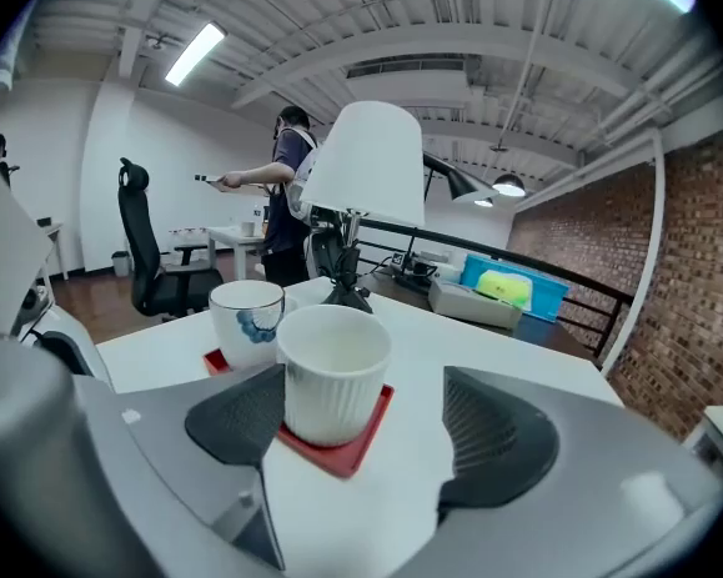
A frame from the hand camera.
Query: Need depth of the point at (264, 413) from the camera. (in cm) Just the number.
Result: 7.2
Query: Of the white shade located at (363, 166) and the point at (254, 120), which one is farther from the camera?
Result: point at (254, 120)
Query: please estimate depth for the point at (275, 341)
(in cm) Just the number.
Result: 18.5
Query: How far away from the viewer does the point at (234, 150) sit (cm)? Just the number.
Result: 271.5
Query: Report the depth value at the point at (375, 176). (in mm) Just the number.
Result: 216
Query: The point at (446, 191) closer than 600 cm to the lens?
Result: Yes
